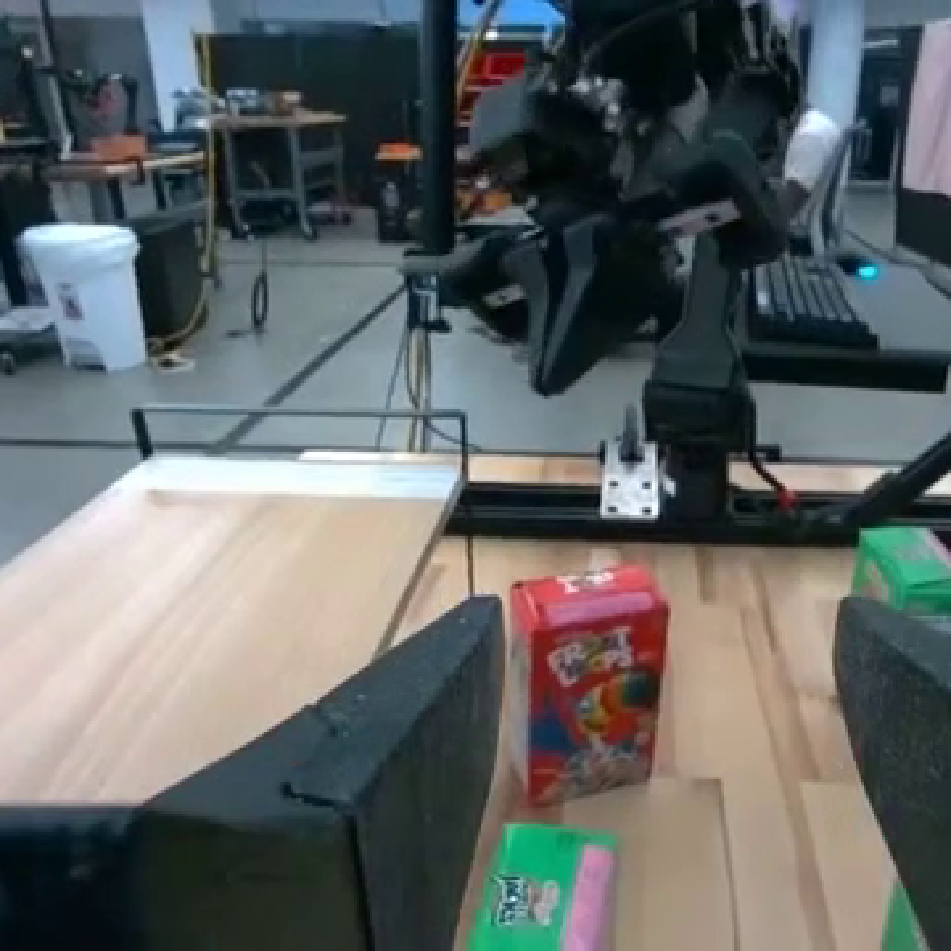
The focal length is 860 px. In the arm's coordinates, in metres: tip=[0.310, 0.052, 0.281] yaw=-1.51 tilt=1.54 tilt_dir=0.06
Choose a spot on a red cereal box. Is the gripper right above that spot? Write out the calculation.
Red cereal box: pixel (590, 616)
Going straight down, the gripper lands: below the image
Offset right in the image ≈ -0.013 m
Offset up in the image ≈ 0.268 m
Image right, in the arm's axes = (cos(yaw), sin(yaw)) = (cos(-1.51), sin(-1.51)) = (0.061, -0.998)
Image up, in the arm's axes = (-sin(yaw), cos(yaw)) = (0.998, 0.061)
Move = offset right · image right + offset up · image up = -0.013 · (0.061, -0.998) + 0.268 · (0.998, 0.061) = (0.267, 0.029) m
Target = tip + move = (0.310, 0.052) + (0.267, 0.029) = (0.577, 0.081) m
Length of the move = √(0.267² + 0.029²) = 0.269 m
Lined up (within 0.02 m)? 0.269 ≥ 0.02, so no
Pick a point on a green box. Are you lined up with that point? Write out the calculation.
Green box: pixel (907, 577)
Going straight down, the gripper lands: below the image
Offset right in the image ≈ 0.155 m
Offset up in the image ≈ 0.308 m
Image right, in the arm's axes = (cos(yaw), sin(yaw)) = (cos(-1.51), sin(-1.51)) = (0.061, -0.998)
Image up, in the arm's axes = (-sin(yaw), cos(yaw)) = (0.998, 0.061)
Move = offset right · image right + offset up · image up = 0.155 · (0.061, -0.998) + 0.308 · (0.998, 0.061) = (0.317, -0.136) m
Target = tip + move = (0.310, 0.052) + (0.317, -0.136) = (0.627, -0.084) m
Length of the move = √(0.317² + (-0.136)²) = 0.345 m
Lined up (within 0.02 m)? 0.345 ≥ 0.02, so no
